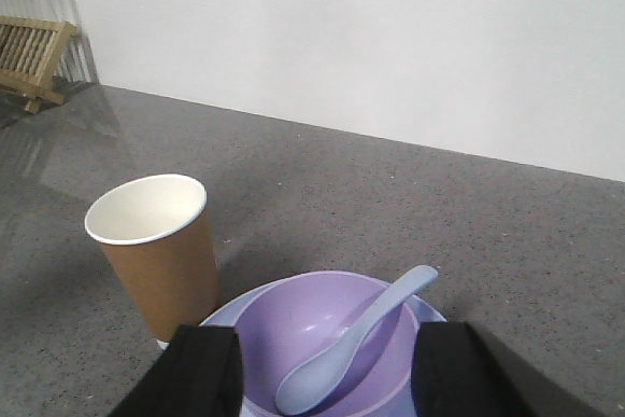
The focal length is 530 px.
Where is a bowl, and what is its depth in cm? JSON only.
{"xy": [301, 314], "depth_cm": 42.5}
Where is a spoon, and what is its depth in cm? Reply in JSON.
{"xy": [313, 378], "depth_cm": 38.6}
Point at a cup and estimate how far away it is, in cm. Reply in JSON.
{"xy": [148, 224], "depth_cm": 44.0}
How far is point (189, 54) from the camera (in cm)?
85.7
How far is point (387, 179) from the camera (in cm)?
63.8
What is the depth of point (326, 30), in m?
0.70
